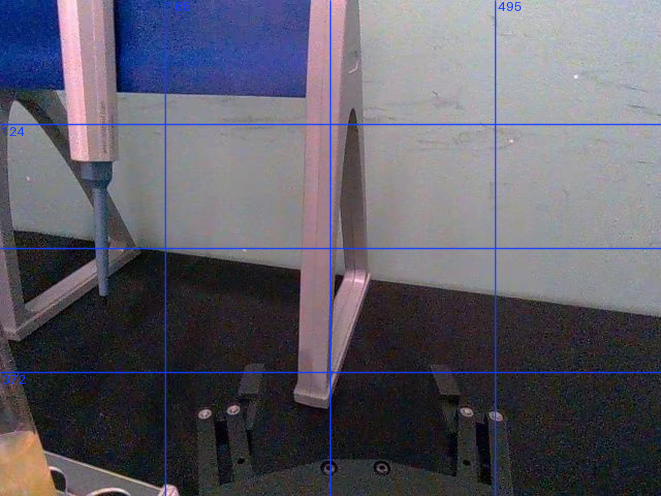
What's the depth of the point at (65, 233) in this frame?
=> 53.2 centimeters
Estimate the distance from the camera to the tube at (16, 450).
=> 16.0 centimeters
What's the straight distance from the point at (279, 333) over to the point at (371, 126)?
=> 20.2 centimeters
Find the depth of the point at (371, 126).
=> 36.6 centimeters
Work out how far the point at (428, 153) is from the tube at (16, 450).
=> 33.8 centimeters
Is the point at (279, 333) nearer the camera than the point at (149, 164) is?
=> yes
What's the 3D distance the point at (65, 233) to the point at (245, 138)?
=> 30.5 centimeters
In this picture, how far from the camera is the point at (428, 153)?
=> 36.5 centimeters
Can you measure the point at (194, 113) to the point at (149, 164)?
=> 8.7 centimeters
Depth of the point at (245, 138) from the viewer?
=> 40.6 centimeters
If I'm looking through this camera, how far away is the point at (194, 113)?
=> 40.7 centimeters
